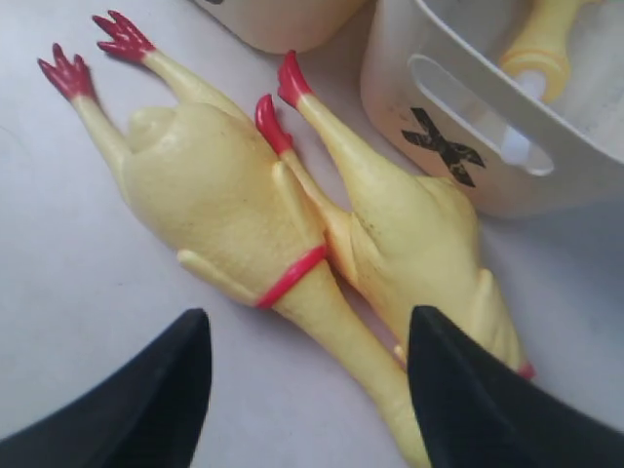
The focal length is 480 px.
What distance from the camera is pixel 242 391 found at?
295 millimetres

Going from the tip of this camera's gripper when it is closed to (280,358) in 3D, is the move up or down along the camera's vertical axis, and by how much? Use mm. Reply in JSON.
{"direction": "down", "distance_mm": 56}

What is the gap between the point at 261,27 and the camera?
285 mm

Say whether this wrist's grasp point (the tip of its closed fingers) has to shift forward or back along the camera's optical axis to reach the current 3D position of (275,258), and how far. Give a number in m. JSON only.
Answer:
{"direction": "forward", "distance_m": 0.129}

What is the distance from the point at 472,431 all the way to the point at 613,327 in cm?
29.0

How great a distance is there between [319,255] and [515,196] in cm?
11.4

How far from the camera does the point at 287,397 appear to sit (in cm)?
29.5

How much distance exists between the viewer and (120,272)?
1.007ft

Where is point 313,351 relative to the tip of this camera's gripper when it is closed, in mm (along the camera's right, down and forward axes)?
(1, 52, 181)

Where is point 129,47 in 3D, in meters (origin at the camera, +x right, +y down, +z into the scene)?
(-0.125, -0.115, 0.335)

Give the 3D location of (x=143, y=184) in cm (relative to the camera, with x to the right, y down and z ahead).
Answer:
(-8.4, -1.5, 24.3)

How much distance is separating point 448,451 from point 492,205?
230mm

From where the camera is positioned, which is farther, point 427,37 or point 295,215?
point 295,215

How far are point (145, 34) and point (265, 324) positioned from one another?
21.8 centimetres

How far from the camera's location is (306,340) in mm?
302

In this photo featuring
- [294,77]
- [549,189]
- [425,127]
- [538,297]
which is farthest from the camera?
[538,297]

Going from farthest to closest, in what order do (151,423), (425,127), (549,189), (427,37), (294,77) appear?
(294,77)
(425,127)
(549,189)
(427,37)
(151,423)

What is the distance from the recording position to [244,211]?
24.0 centimetres

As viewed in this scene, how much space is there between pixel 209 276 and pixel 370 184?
0.098 meters

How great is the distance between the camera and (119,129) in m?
0.327

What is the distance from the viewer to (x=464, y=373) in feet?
0.274

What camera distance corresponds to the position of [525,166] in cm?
23.2

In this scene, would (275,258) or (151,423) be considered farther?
(275,258)

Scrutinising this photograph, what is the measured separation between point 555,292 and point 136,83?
12.35 inches

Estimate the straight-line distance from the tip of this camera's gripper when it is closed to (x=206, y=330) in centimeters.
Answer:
2.8

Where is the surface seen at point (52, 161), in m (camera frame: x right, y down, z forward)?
(-0.170, -0.035, 0.320)

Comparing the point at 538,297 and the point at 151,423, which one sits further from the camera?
the point at 538,297
